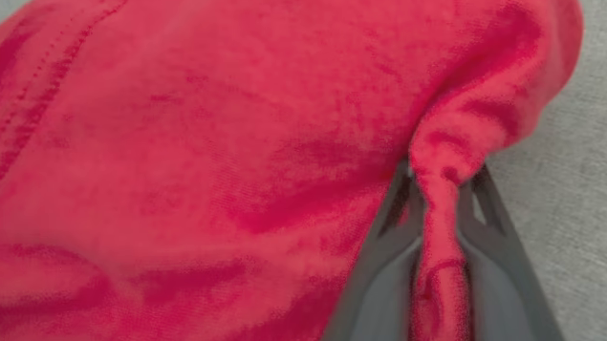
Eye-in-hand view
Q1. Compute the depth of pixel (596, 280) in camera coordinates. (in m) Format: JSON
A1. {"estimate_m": 0.111}

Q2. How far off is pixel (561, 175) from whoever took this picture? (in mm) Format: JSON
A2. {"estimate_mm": 128}

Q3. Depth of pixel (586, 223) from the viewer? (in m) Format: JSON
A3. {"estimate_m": 0.118}

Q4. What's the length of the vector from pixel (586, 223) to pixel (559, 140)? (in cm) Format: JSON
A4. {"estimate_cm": 2.8}

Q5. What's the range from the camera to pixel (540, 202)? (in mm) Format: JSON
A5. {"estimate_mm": 126}

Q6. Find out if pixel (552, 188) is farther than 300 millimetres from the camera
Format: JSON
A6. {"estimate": false}

